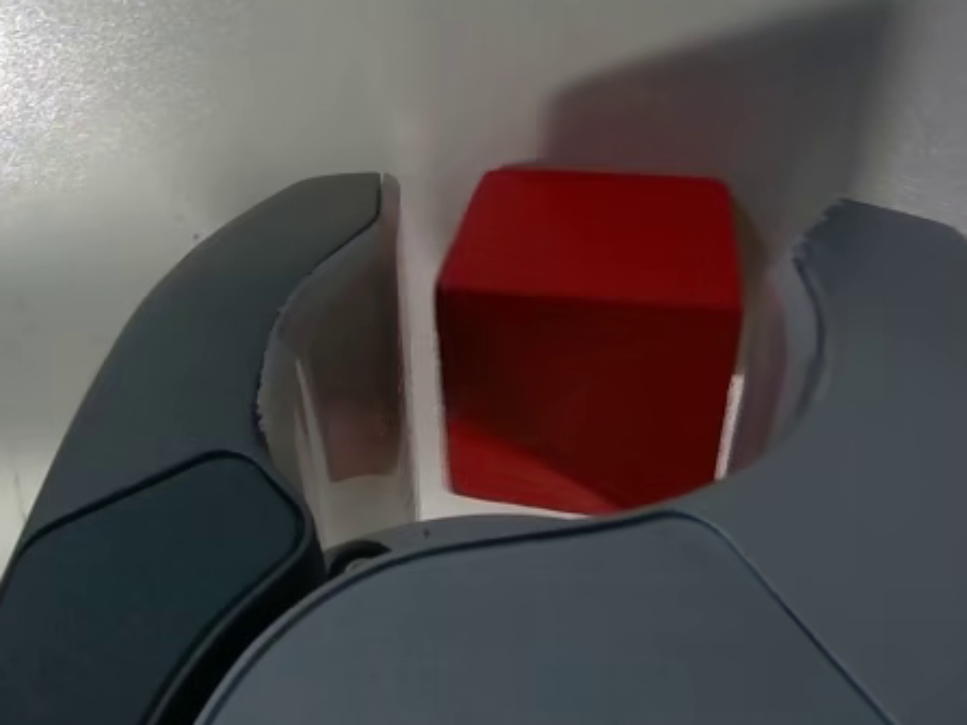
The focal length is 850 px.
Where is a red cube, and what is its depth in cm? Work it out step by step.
Position in the image: (587, 288)
Edge pixels: (441, 331), (736, 352)
Size in pixels = sqrt((736 - 441)^2 + (352 - 331)^2) = 296 px
Real size: about 3.6 cm
Distance = focal length * real size / size in pixels = 850 * 3.6 / 296 = 10.3 cm
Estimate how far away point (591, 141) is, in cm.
13.8
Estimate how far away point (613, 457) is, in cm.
11.2
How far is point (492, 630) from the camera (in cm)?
5.6
